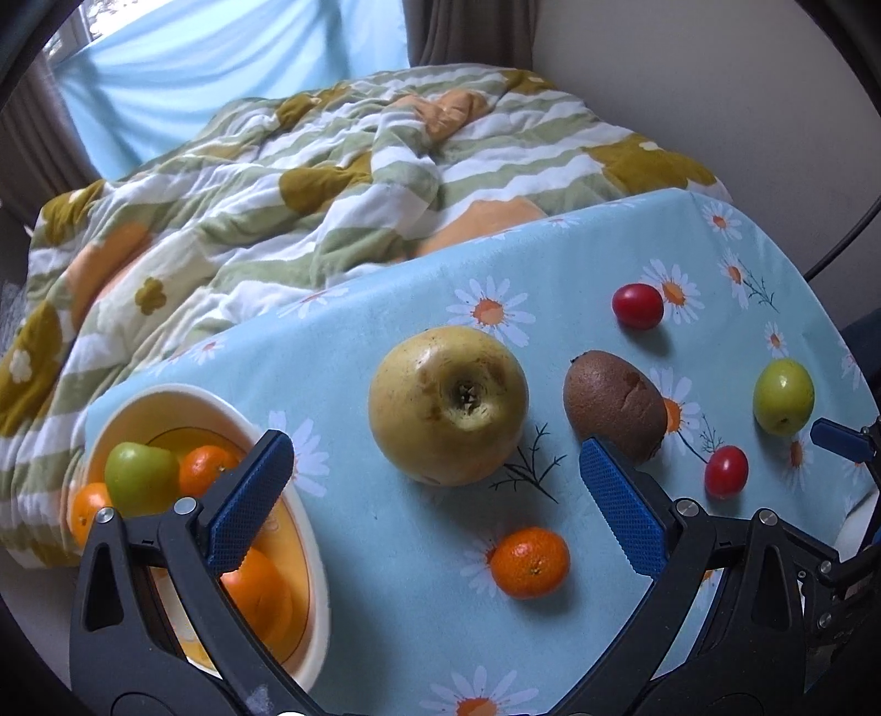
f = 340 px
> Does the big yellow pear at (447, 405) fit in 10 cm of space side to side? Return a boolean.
True
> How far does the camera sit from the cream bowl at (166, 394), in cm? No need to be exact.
15
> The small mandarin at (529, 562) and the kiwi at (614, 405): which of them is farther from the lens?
kiwi
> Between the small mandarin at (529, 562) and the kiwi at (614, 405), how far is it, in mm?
80
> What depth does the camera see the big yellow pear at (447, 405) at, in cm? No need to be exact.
12
